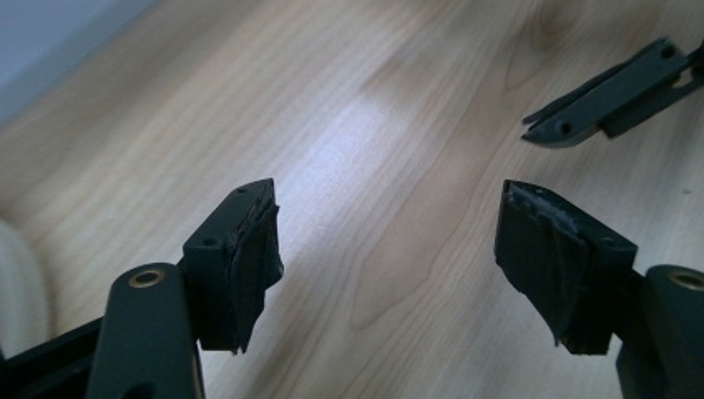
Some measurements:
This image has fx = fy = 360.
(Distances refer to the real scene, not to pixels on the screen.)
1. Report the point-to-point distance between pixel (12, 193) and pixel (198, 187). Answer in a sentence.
The vector from pixel (12, 193) to pixel (198, 187) has a length of 2.8 in.
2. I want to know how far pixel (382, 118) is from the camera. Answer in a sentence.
The distance between the camera and pixel (382, 118) comes out to 6.4 in.
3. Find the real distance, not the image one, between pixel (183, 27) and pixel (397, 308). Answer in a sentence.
The estimated distance from pixel (397, 308) to pixel (183, 27) is 6.5 in.
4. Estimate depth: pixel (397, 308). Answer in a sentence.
In this image, the depth of pixel (397, 308) is roughly 5.2 in.
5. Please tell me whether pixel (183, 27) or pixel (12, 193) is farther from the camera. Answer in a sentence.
Between pixel (183, 27) and pixel (12, 193), the object deeper in the scene is pixel (183, 27).
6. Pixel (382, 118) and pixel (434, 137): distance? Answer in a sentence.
Pixel (382, 118) and pixel (434, 137) sit about 1.0 in from each other.
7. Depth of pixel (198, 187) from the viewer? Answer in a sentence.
In camera coordinates, pixel (198, 187) has a depth of 5.7 in.
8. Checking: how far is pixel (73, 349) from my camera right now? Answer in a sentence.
Looking through the camera, pixel (73, 349) is about 2.4 in away.
